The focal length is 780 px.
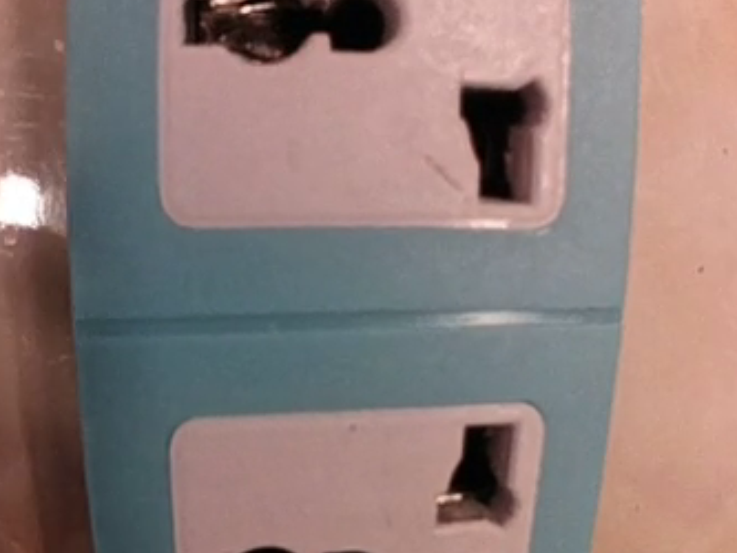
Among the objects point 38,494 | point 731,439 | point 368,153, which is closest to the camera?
point 368,153

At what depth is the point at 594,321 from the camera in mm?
69

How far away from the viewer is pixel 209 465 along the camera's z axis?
0.064 m

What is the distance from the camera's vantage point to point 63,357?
88mm

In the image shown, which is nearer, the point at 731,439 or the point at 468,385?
the point at 468,385

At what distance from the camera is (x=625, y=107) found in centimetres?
6.6

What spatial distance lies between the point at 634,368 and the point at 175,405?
2.70 inches

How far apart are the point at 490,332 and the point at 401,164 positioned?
0.054ft

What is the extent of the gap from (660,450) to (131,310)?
0.083m

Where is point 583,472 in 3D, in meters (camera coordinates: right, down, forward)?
(0.021, 0.018, 0.071)

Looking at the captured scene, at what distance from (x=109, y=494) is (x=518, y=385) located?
37 millimetres

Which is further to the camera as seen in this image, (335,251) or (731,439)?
(731,439)

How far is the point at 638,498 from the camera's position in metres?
0.110

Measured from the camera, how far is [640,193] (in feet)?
0.329

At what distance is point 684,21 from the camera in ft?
0.319

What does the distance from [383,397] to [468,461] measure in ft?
0.043

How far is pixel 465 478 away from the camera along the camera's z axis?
7.3cm

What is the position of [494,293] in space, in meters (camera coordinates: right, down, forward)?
(0.011, 0.001, 0.066)

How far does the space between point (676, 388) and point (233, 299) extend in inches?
2.90

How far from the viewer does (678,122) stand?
100mm

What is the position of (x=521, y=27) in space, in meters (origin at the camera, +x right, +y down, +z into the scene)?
(0.013, -0.021, 0.062)

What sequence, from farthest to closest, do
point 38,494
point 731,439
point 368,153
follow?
1. point 731,439
2. point 38,494
3. point 368,153

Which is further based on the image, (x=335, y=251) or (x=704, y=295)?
(x=704, y=295)
